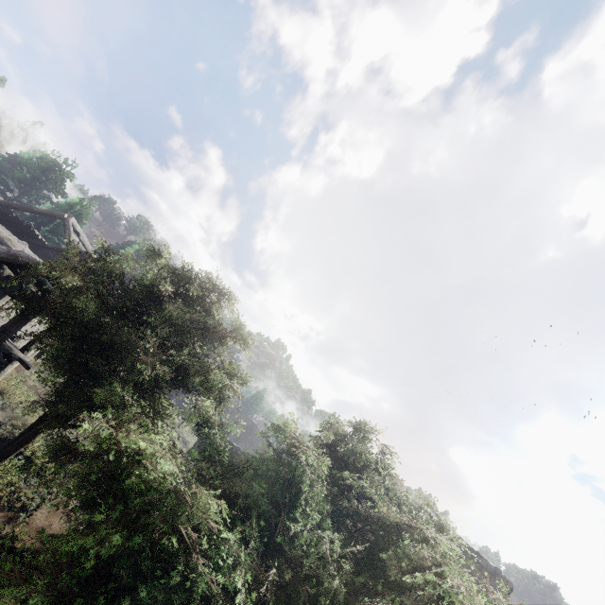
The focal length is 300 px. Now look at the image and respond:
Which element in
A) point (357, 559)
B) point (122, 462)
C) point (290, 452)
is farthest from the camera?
point (357, 559)

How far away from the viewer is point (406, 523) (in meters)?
6.28

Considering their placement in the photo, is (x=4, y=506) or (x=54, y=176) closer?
(x=4, y=506)

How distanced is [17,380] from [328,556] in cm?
1686

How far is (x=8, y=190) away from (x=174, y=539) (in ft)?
138

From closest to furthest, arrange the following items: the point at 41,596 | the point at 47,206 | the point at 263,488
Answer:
the point at 41,596 → the point at 263,488 → the point at 47,206

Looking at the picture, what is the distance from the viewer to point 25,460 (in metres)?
11.1

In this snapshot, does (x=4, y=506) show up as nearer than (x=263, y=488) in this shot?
No

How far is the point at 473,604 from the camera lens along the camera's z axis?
394 cm

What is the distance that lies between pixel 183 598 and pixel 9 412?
1542cm

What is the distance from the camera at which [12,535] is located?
870cm

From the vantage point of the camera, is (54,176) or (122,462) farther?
(54,176)

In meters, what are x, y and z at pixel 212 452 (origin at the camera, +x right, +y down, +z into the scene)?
(-1.43, 2.37, 4.78)

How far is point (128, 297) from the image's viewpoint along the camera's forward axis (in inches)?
416

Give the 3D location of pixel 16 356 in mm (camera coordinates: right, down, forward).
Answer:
(-11351, 2158, 12008)

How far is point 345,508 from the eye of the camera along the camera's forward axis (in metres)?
6.40

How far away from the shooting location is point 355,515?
255 inches

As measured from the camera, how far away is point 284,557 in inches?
184

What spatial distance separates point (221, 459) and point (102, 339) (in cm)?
535

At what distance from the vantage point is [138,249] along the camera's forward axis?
127ft

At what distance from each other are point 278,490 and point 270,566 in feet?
3.00

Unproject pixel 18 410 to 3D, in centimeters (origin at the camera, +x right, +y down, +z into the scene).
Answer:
(-1224, 467, 1304)

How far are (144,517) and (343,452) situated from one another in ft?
18.4
